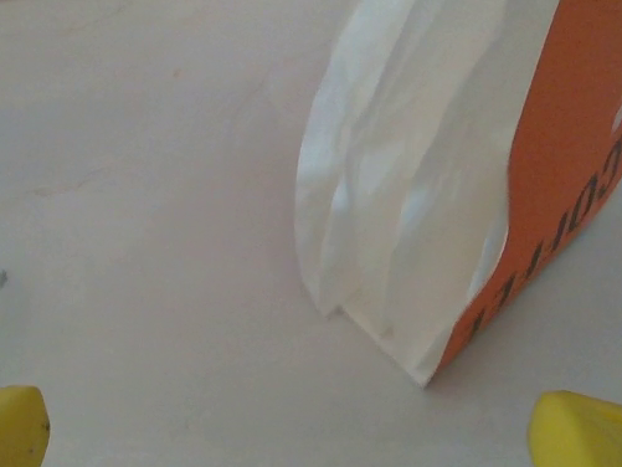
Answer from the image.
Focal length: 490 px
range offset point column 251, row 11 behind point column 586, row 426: 25.5 centimeters
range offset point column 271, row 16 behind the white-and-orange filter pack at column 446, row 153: 19.9 centimeters
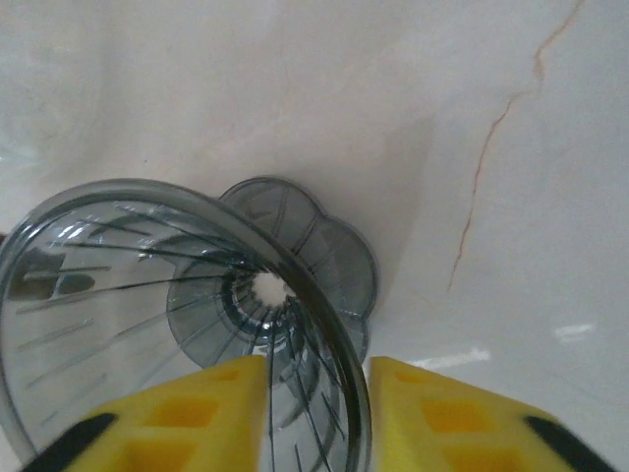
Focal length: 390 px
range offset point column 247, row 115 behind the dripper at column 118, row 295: 2.7 centimeters
